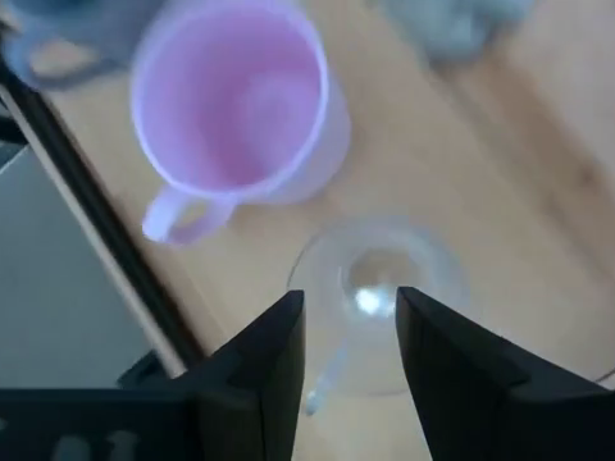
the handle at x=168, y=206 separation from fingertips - 11.0 cm
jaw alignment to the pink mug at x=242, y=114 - 5.1 cm left and 3.8 cm up
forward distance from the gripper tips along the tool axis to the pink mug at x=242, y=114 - 16.3 cm
